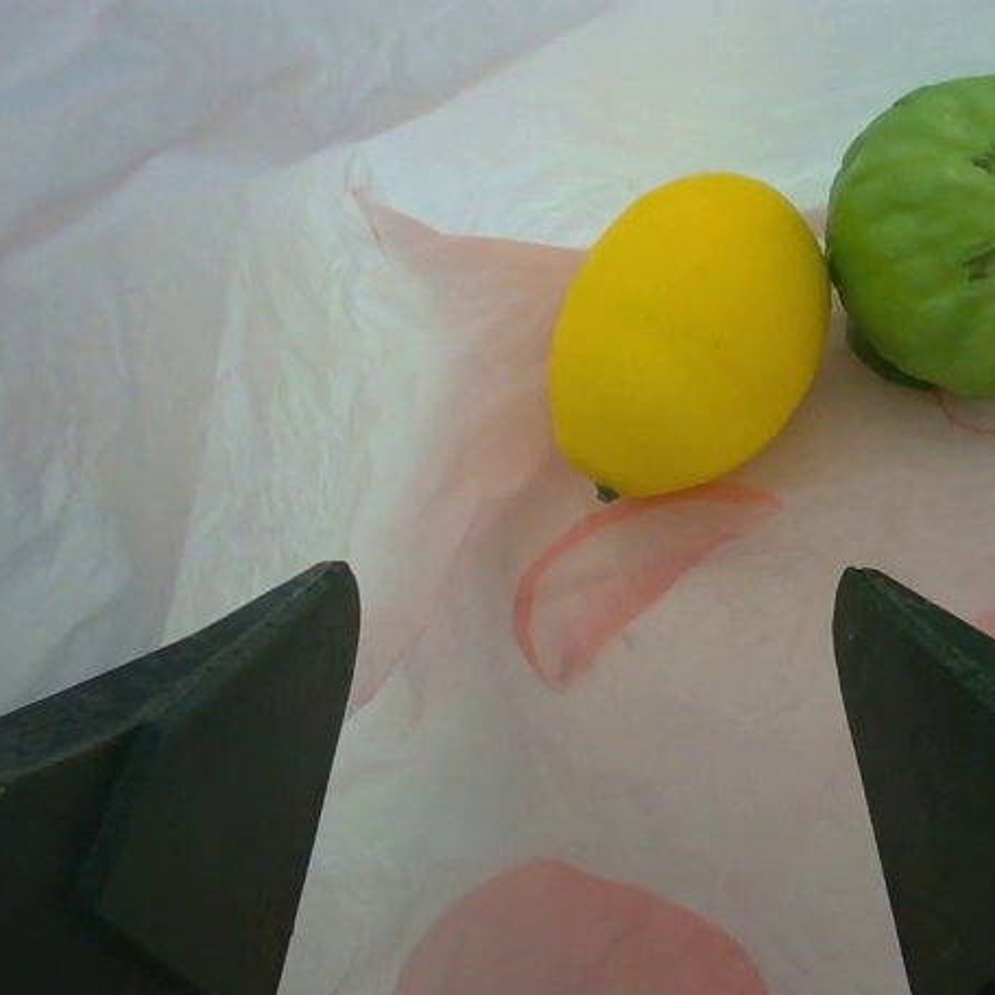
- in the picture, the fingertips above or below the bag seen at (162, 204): below
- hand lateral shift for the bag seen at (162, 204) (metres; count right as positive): -0.193
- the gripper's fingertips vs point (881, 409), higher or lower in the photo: lower
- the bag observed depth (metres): 0.410
